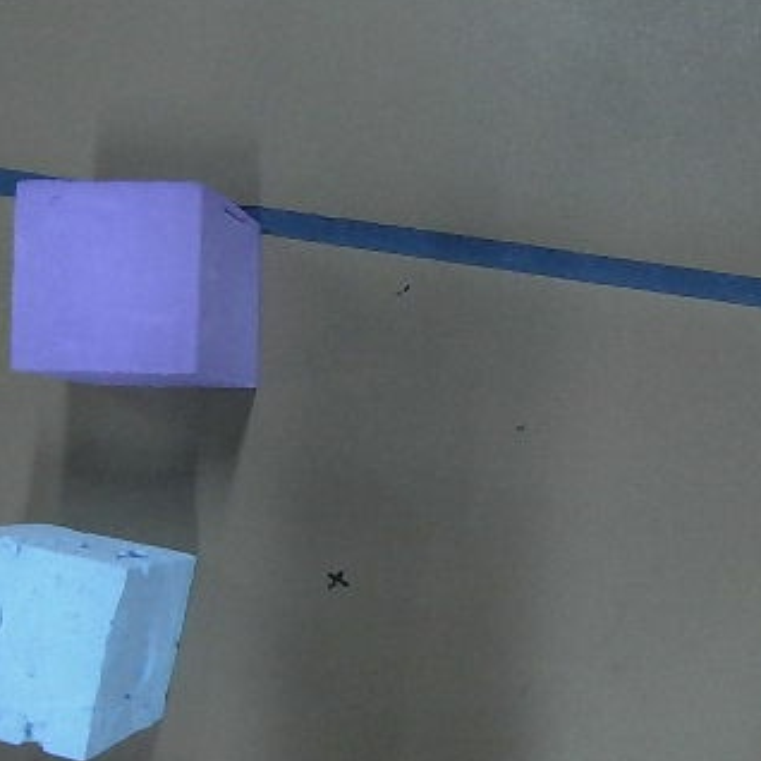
The width across the purple block works out to 0.079 m.
